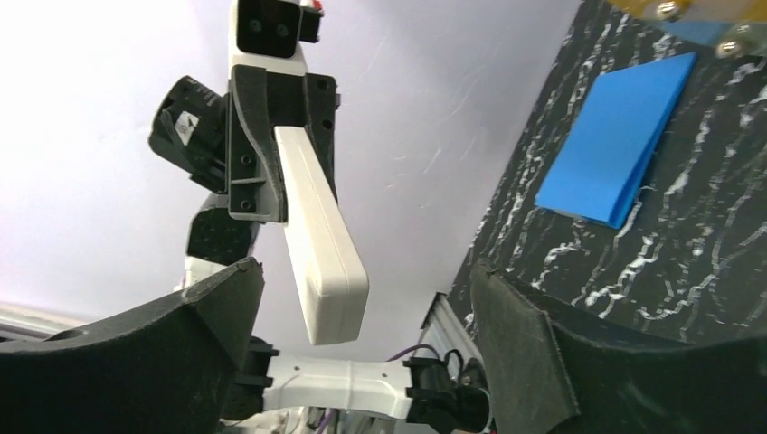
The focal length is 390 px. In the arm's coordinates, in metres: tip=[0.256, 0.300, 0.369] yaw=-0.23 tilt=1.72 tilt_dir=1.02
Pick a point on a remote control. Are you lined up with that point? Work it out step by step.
Remote control: at (317, 226)
Where the gripper would land if it went straight down: (363, 267)
Offset right in the picture ≈ -0.001 m
Offset up in the picture ≈ 0.019 m
Picture right, in the arm's axes = (cos(yaw), sin(yaw)) = (cos(-0.23), sin(-0.23)) = (0.974, -0.228)
Picture up, in the arm's axes = (-sin(yaw), cos(yaw)) = (0.228, 0.974)
Move = offset right × picture right + offset up × picture up = -0.001 × (0.974, -0.228) + 0.019 × (0.228, 0.974) = (0.003, 0.019) m
Goal = tip + move = (0.256, 0.300) + (0.003, 0.019) = (0.259, 0.319) m
Distance to move = √(0.003² + 0.019²) = 0.019 m
Lined up (within 0.02 m)? 0.019 < 0.02, so yes
